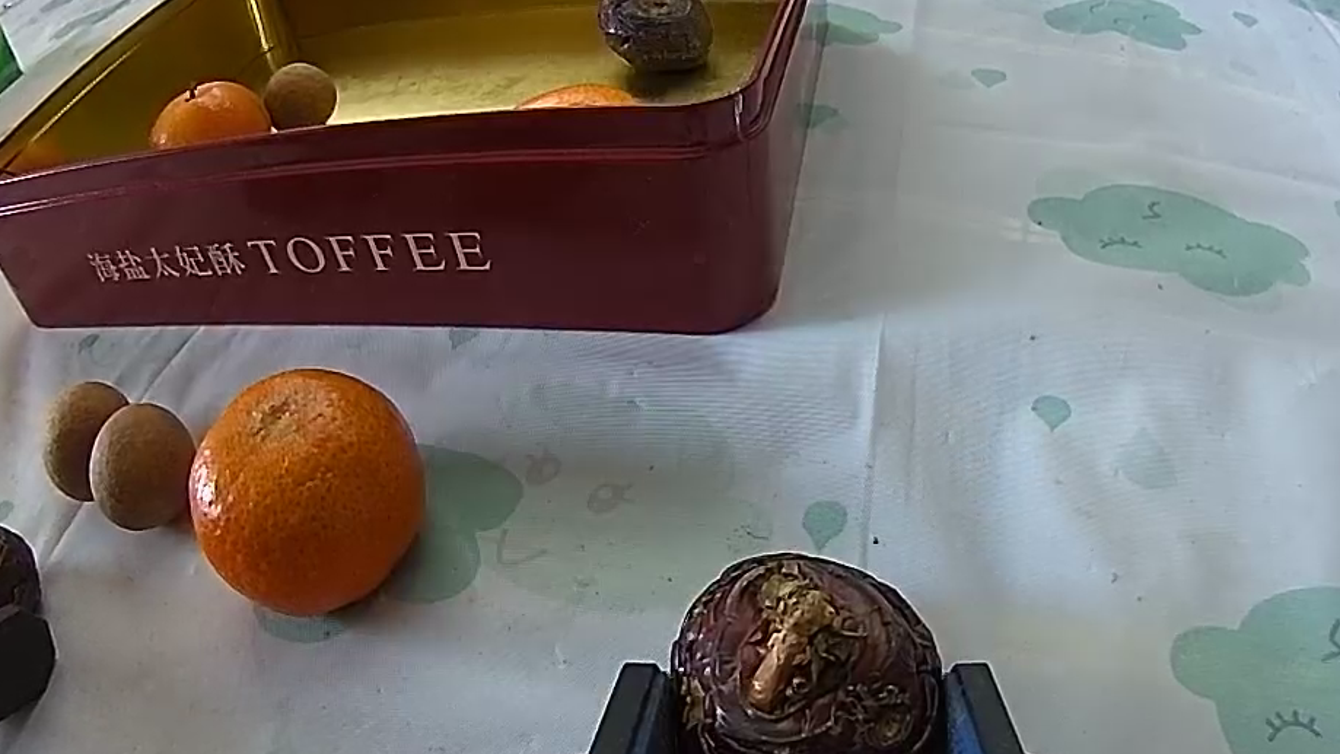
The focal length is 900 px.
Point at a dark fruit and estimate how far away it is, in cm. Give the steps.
Position in the image: (804, 667)
Endpoints: (680, 689), (939, 689)
Apparent span = 939 − 680 = 259 px
Real span ≈ 3.4 cm
Depth = focal length × real span ÷ apparent span = 900 × 3.4 ÷ 259 = 11.8 cm
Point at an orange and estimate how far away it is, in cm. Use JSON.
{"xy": [309, 482], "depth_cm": 12.2}
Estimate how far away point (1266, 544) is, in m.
0.147
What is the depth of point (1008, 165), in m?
0.222
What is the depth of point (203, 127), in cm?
20.4
